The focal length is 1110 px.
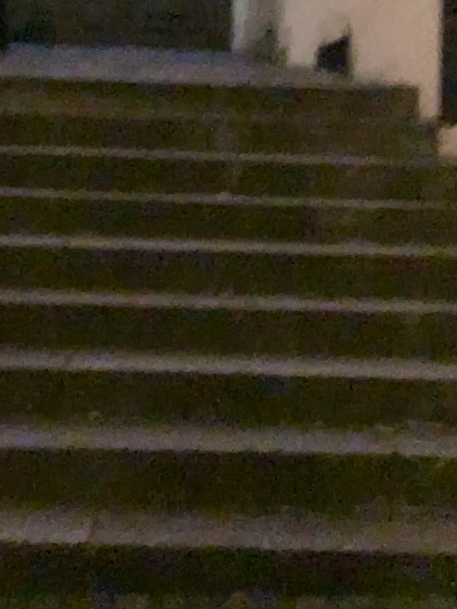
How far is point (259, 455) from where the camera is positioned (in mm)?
3309

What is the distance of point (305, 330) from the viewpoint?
3.78 metres

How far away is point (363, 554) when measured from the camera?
3025mm

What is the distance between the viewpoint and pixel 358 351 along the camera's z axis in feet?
12.3

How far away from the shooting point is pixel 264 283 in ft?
13.2

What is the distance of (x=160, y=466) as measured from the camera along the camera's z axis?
10.9ft

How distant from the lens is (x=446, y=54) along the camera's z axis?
15.4ft

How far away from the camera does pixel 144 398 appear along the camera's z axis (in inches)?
140
